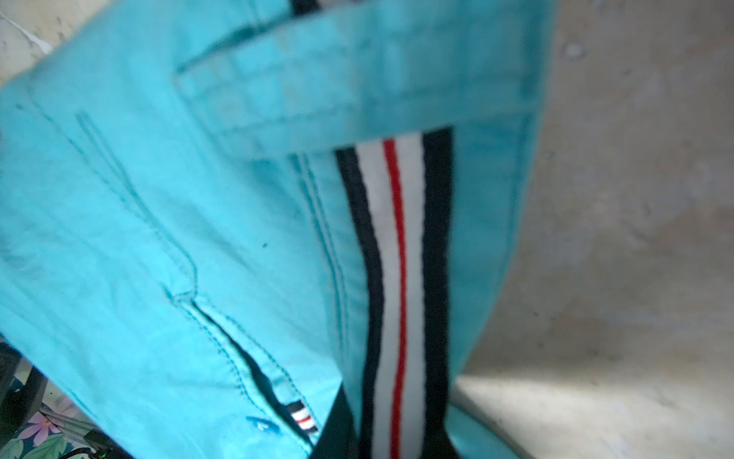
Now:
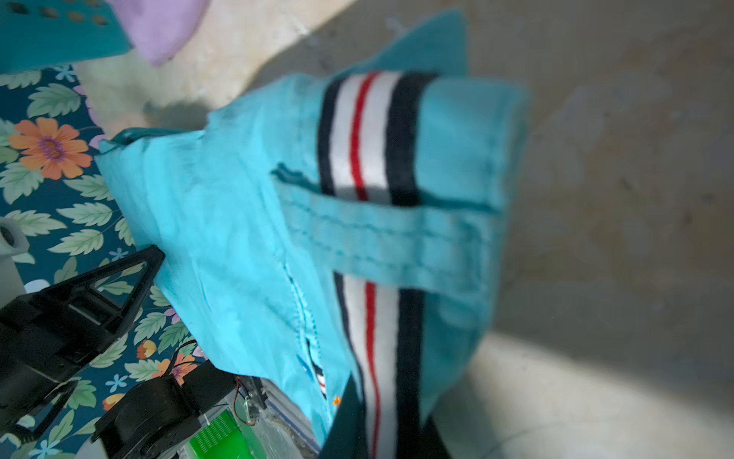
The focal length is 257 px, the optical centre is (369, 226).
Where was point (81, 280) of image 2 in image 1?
out of view
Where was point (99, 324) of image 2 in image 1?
out of view
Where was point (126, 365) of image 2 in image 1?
out of view
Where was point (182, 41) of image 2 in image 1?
out of view
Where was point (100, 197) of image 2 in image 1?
out of view
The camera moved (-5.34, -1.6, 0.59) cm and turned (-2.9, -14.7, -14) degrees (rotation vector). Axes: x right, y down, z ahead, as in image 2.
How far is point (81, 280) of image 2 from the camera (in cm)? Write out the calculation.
Same point in image 1: out of view, so can't triangulate
Depth ≈ 21.7 cm
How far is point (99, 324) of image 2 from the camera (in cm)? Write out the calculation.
Same point in image 1: out of view, so can't triangulate
Depth ≈ 21.4 cm
